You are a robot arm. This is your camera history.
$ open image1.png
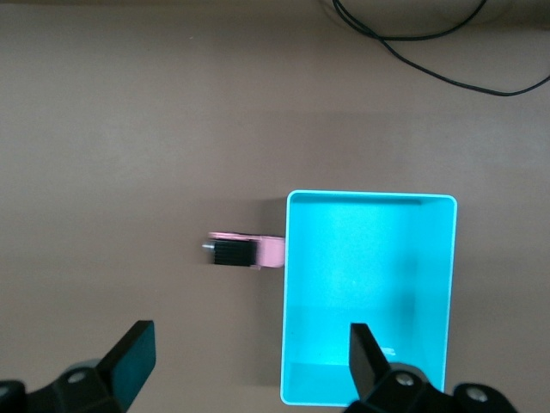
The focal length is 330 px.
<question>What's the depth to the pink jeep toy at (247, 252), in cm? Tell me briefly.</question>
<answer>It's roughly 53.8 cm from the lens.</answer>
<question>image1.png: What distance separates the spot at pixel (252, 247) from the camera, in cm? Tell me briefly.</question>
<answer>Maybe 53.8 cm.</answer>
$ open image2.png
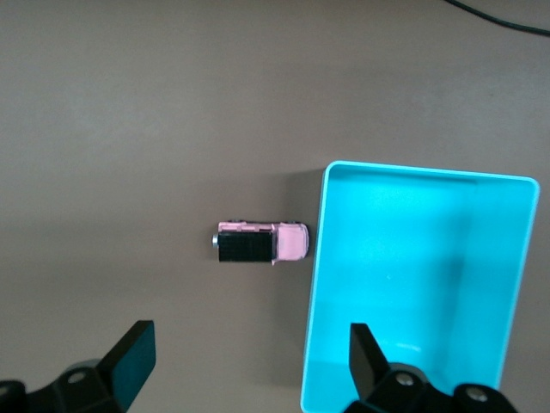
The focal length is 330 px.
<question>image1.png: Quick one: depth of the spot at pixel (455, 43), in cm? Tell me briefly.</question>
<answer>It's 55.5 cm away.</answer>
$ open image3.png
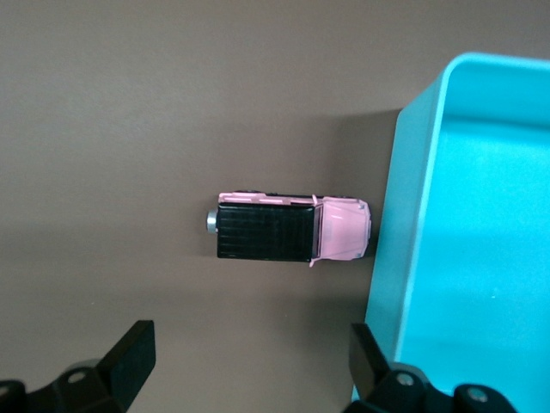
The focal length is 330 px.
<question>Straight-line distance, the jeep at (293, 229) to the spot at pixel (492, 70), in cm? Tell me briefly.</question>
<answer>Around 15.7 cm, point to point.</answer>
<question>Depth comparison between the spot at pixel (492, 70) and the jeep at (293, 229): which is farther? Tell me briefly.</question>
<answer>The jeep at (293, 229) sits farther back.</answer>
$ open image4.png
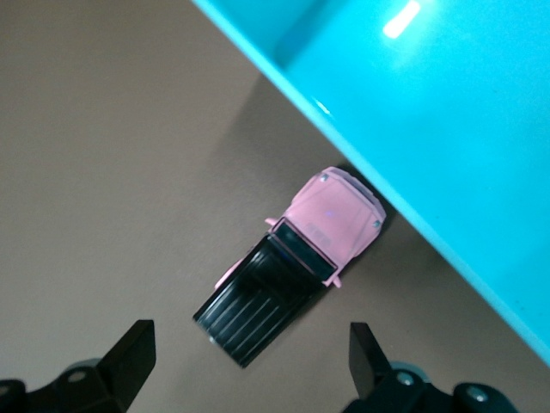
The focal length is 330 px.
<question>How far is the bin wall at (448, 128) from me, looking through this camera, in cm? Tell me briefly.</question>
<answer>Around 19.7 cm.</answer>
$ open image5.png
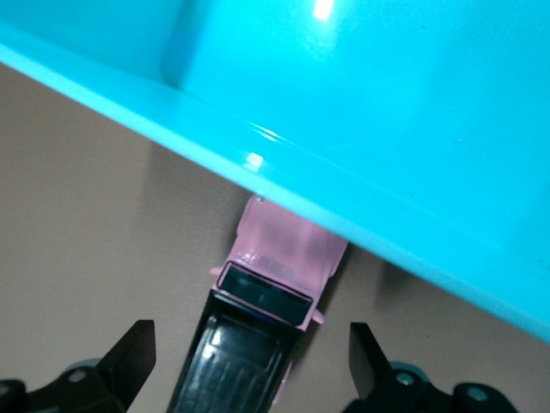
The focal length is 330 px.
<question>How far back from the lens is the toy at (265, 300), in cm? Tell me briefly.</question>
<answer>The depth is 14.7 cm.</answer>
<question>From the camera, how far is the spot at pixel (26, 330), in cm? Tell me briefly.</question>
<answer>22.6 cm or so.</answer>
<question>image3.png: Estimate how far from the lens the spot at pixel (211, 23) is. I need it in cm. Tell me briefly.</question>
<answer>Close to 27.7 cm.</answer>
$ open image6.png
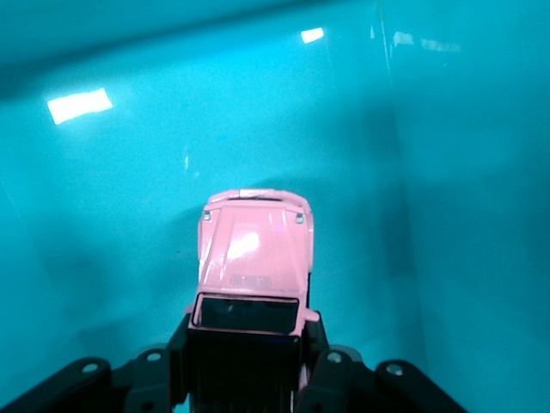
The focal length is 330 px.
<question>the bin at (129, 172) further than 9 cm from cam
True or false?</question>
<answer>True</answer>
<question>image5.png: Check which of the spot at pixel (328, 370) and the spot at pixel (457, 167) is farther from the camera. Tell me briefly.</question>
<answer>The spot at pixel (328, 370) is deeper.</answer>
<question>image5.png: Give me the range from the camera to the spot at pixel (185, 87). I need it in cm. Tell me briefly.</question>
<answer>17.9 cm from the camera.</answer>
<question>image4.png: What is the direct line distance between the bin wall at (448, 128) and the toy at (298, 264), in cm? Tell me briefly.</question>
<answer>approx 12.0 cm</answer>
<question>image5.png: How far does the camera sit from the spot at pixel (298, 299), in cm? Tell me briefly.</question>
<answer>Around 14.8 cm.</answer>
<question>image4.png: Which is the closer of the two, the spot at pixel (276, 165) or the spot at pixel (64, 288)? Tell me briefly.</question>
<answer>The spot at pixel (276, 165) is nearer.</answer>
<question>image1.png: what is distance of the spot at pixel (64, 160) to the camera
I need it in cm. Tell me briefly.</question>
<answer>About 58.1 cm.</answer>
